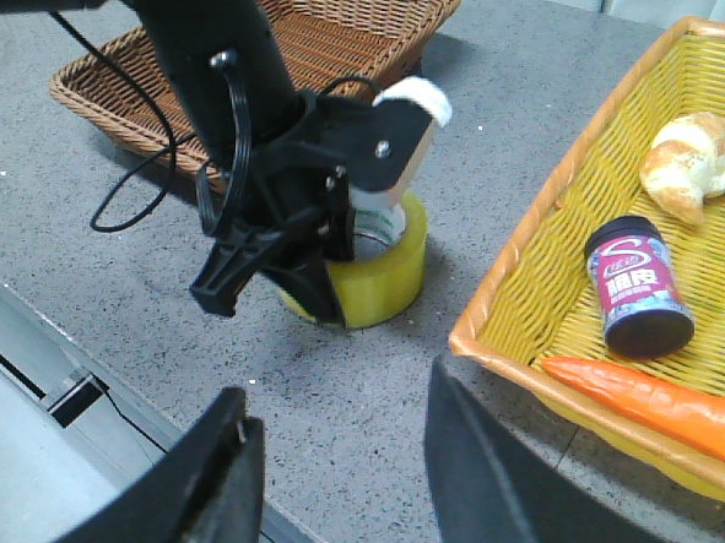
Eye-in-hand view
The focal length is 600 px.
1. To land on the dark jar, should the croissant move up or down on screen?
down
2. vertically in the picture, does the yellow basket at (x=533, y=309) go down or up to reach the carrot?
down
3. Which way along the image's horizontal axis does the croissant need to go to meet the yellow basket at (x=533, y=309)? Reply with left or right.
left
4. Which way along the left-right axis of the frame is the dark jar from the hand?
right
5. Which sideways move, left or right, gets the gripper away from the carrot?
left
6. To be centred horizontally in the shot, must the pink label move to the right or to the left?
left
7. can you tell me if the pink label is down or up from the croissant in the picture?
down
